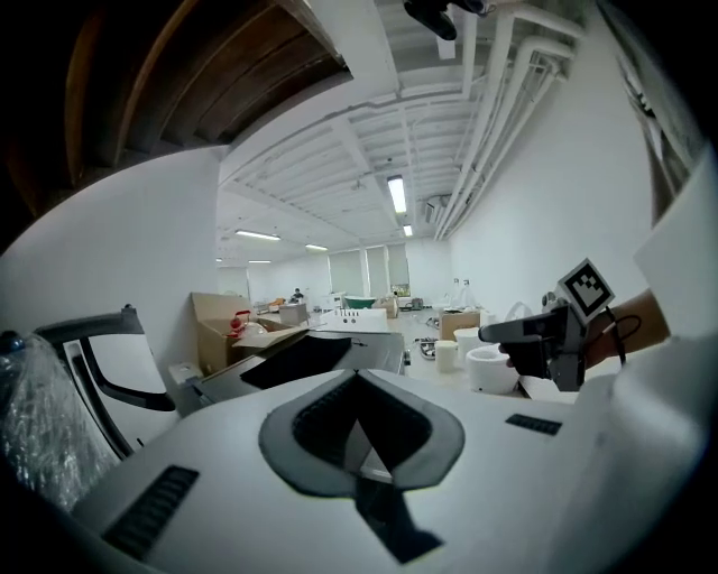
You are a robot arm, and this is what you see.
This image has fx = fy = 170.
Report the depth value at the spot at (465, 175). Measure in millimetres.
1650
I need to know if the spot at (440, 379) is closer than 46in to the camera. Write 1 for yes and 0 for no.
0
